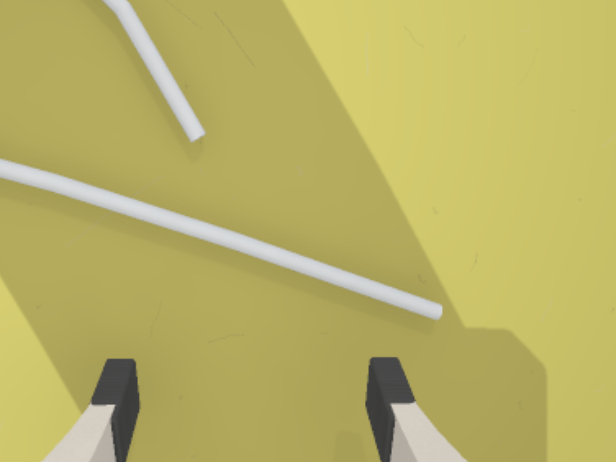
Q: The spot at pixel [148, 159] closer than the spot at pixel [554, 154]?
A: Yes
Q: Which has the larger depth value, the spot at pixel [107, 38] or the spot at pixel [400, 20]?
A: Probably the spot at pixel [400, 20].
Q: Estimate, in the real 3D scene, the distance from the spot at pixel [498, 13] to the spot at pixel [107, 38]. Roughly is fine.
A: Estimated: 126 mm.
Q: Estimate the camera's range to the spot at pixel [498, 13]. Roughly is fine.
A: That's 170 mm.
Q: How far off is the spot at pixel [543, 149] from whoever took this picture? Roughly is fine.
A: Somewhere near 179 mm.
